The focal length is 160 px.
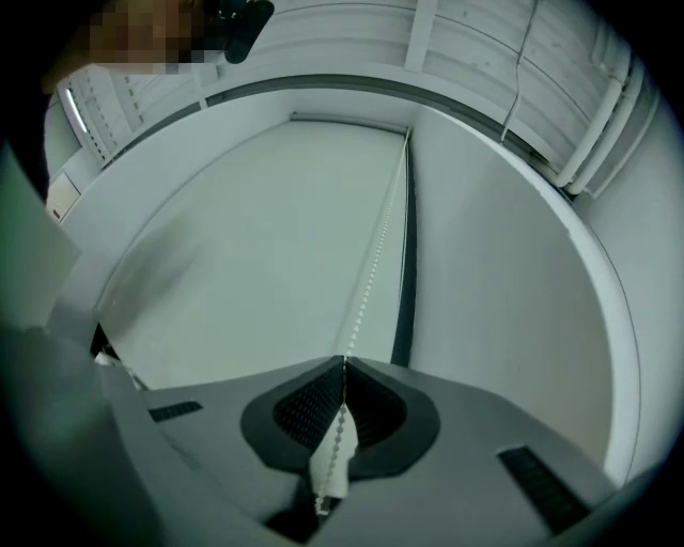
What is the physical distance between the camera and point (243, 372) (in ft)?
0.676
